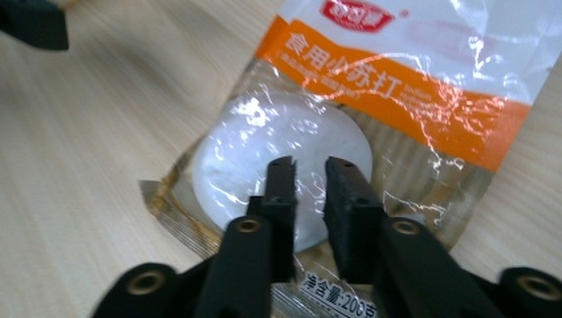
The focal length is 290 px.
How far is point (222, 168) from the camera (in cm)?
14.4
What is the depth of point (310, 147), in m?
0.143
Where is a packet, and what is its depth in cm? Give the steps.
Location: (393, 85)
Endpoints: (261, 42), (476, 202)
Apparent span = sqrt((476 - 261)^2 + (202 - 42)^2) = 268 px
True span ≈ 14.1 cm
Distance from the camera = focal length * true span / apparent span = 290 * 14.1 / 268 = 15.3 cm
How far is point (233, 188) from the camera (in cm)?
13.9
